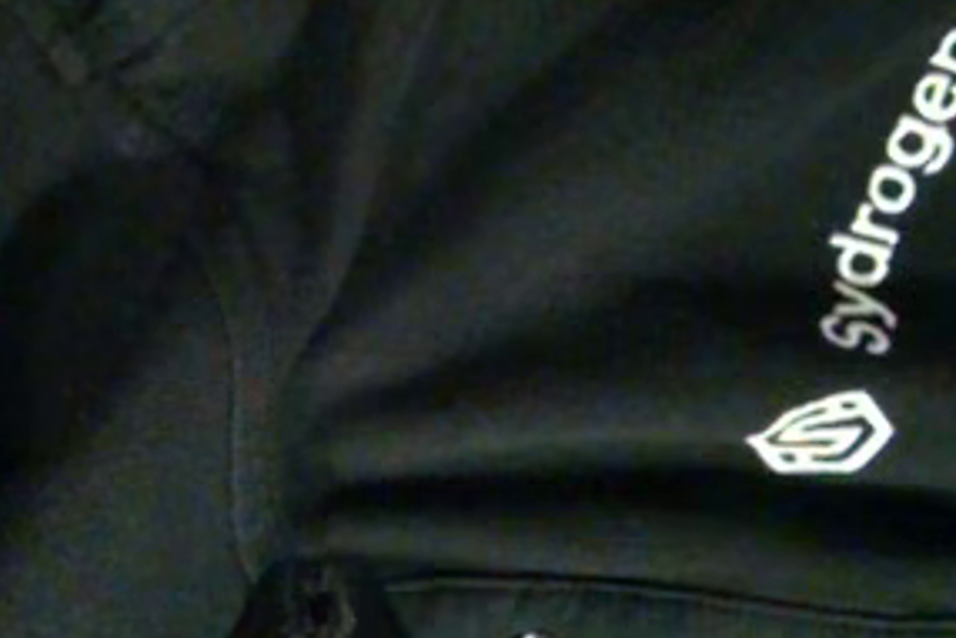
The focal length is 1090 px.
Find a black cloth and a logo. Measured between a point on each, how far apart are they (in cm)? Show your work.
Black cloth: pixel (650, 212), depth ≈ 17.7 cm
Logo: pixel (830, 435), depth ≈ 17.7 cm
Difference across the image ≈ 4.7 cm
Depth difference = 17.7 - 17.7 = 0.0 cm
Total distance = sqrt(difference across the image^2 + depth difference^2) = sqrt(4.7^2 + 0.0^2) = 4.7 cm
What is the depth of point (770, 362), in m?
0.176
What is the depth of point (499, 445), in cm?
17.2
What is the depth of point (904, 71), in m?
0.181
